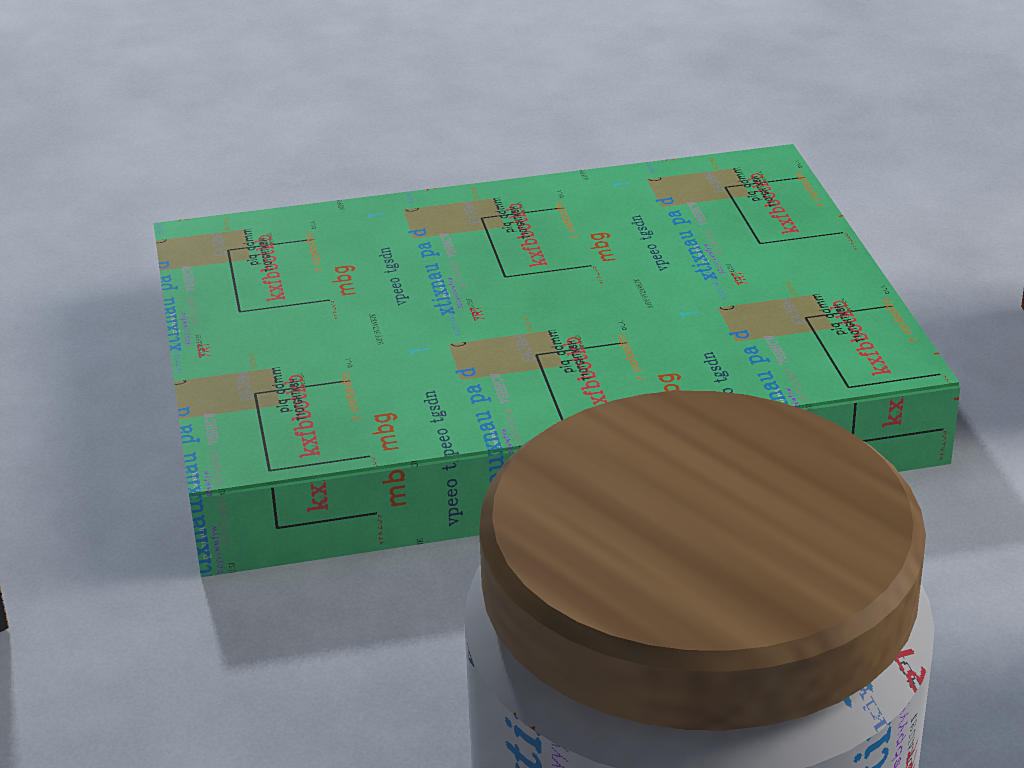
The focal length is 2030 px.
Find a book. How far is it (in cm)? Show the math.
Location: (508, 334)
Edge pixels: (177, 400), (903, 303)
Span in pixels = √((903 − 177)² + (400 − 303)²) = 732 px
Physical span ≈ 18.6 cm
Distance from the camera = focal length × physical span / span in pixels = 2030 × 18.6 / 732 = 51.6 cm
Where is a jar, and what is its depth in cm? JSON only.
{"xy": [698, 594], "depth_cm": 28.7}
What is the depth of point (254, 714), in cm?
44.0
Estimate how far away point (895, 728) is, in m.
0.30
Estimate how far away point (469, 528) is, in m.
0.49
